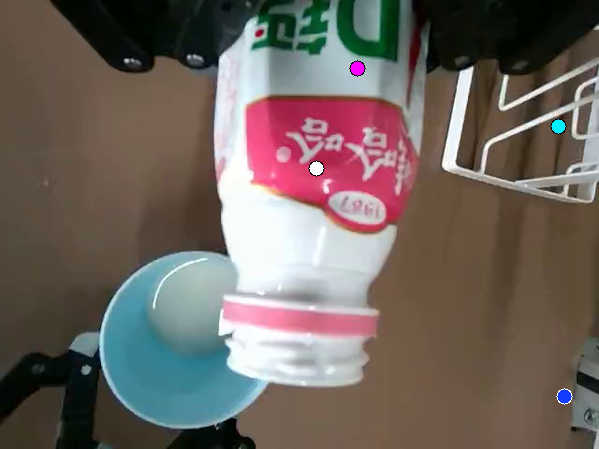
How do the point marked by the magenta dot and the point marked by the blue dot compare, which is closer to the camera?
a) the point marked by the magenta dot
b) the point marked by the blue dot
a)
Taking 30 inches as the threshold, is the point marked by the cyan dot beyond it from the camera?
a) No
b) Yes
a)
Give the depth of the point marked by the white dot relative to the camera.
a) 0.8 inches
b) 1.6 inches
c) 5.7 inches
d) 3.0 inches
d)
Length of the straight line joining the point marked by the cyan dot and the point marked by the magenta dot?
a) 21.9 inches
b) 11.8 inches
b)
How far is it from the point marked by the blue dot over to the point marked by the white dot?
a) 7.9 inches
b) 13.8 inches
b)
